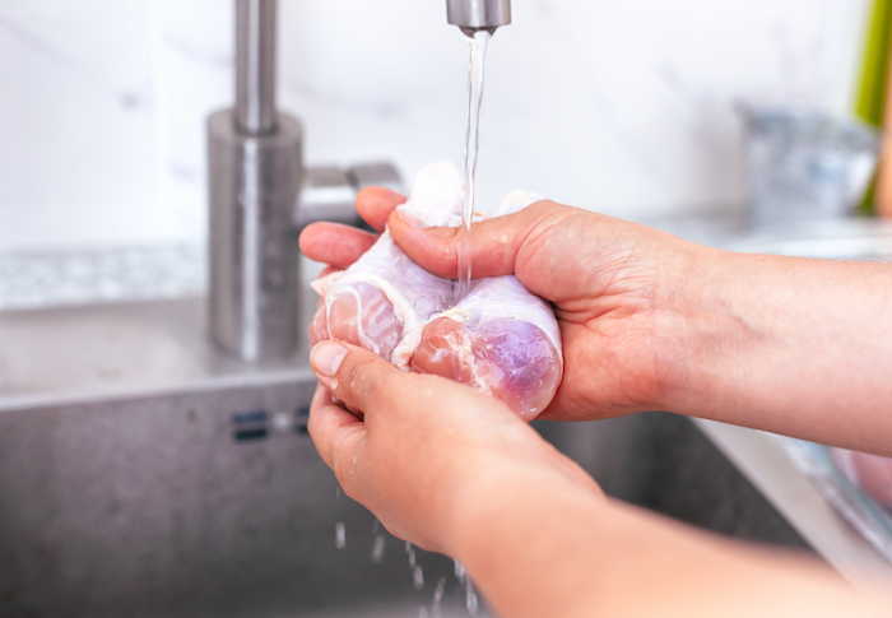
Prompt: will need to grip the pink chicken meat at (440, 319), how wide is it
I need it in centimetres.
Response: approx. 10.5 cm

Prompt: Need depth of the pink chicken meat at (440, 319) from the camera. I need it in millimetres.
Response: approx. 525 mm

